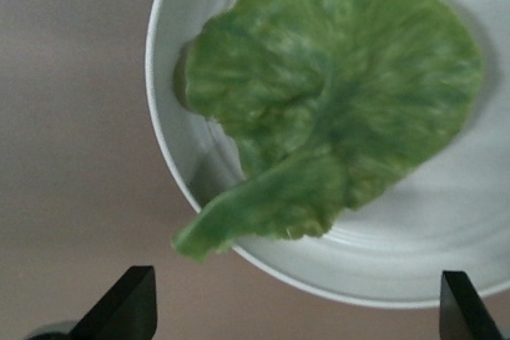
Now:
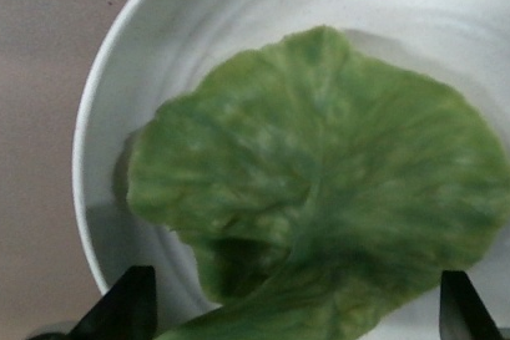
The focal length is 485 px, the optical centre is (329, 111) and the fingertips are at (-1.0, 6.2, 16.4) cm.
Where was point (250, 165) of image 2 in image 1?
[277, 65]
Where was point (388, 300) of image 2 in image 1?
[390, 173]
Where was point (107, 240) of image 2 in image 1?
[171, 127]
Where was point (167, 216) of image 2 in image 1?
[215, 108]
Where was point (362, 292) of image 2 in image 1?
[369, 166]
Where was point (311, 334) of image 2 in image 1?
[330, 196]
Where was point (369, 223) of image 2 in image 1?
[371, 107]
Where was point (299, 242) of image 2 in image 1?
[318, 124]
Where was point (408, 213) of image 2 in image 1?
[402, 97]
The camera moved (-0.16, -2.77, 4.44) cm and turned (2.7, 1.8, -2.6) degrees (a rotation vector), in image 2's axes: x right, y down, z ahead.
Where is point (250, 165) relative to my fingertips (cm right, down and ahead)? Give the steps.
Match in image 1: (277, 65)
Lens distortion: small
Without the rotation = (277, 65) rotated by (-2.7, -1.8, 2.6) degrees = (263, 85)
Shift in y = 85 - 165 = -80 px
Pixels from centre = 85 - 111 = -26 px
Depth = (focal length * move down - pixels from centre * move ahead) / shift = (485 * (-2.77) - (-26) * 4.44) / (-80) = (-1343.45 - (-115.44)) / (-80) = -1228.01 / (-80) = 15.4 cm
Right of the camera = (x - centre x) * depth / focal length = (250 - 329) * 15.4 / 485 = -2.5 cm
Down from the camera = (y - centre y) * depth / focal length = (165 - 111) * 15.4 / 485 = 1.7 cm
Offset = (right, down, depth) - fingertips = (-2.5, 1.7, 15.4) - (-1.0, 6.2, 16.4) = (-1.5, -4.5, -1.0) cm
Between the fingers? no
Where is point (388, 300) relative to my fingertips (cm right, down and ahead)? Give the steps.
Match in image 1: (390, 173)
Lens distortion: small
Without the rotation = (390, 173) rotated by (-2.7, -1.8, 2.6) degrees = (372, 199)
Shift in y = 199 - 300 = -101 px
Pixels from centre = 199 - 111 = 88 px
Depth = (focal length * move down - pixels from centre * move ahead) / shift = (485 * (-2.77) - 88 * 4.44) / (-101) = (-1343.45 - 390.72) / (-101) = -1734.17 / (-101) = 17.2 cm
Right of the camera = (x - centre x) * depth / focal length = (388 - 329) * 17.2 / 485 = 2.1 cm
Down from the camera = (y - centre y) * depth / focal length = (300 - 111) * 17.2 / 485 = 6.7 cm
Offset = (right, down, depth) - fingertips = (2.1, 6.7, 17.2) - (-1.0, 6.2, 16.4) = (3.1, 0.5, 0.8) cm
Between the fingers? maybe
